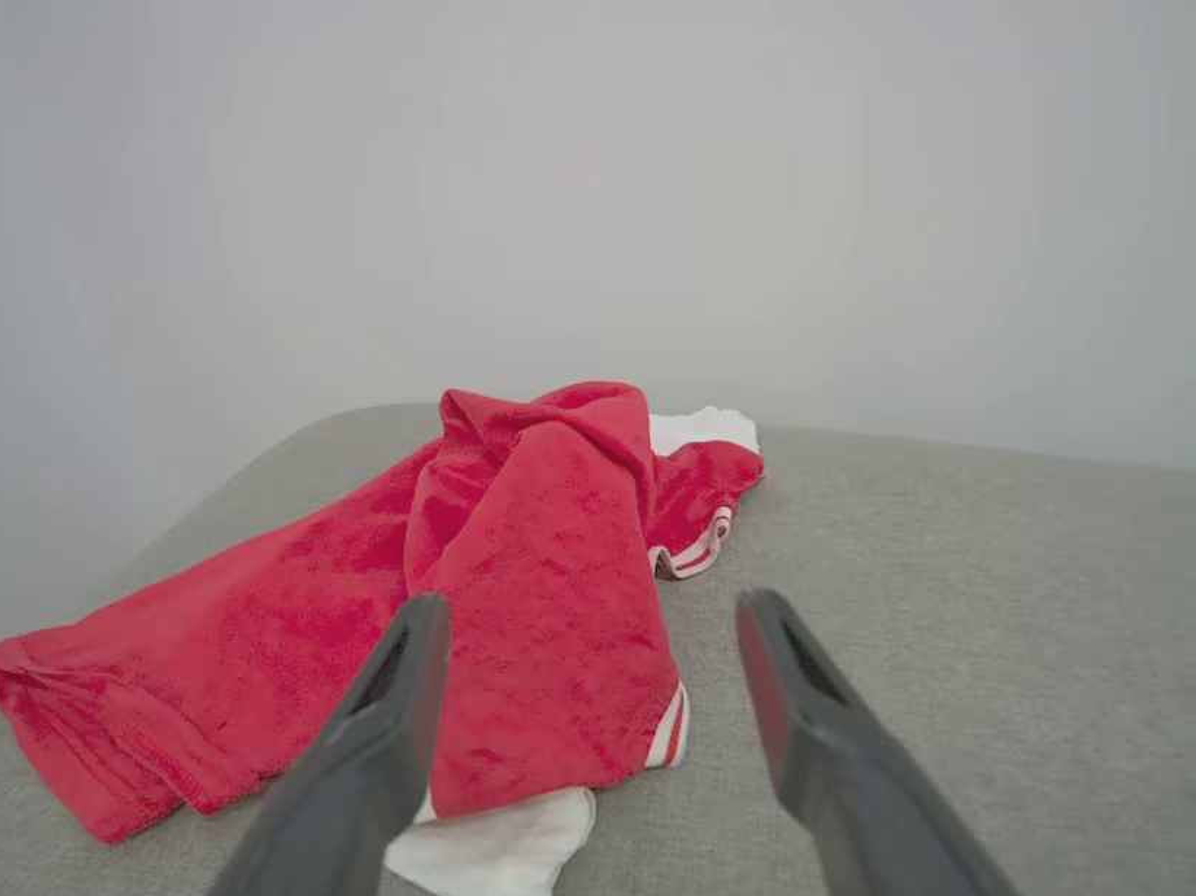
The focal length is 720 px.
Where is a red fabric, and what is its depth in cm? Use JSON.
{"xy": [168, 698], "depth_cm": 24.2}
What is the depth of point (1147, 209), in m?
0.486
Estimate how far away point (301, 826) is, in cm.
6.6
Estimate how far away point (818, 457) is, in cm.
41.7
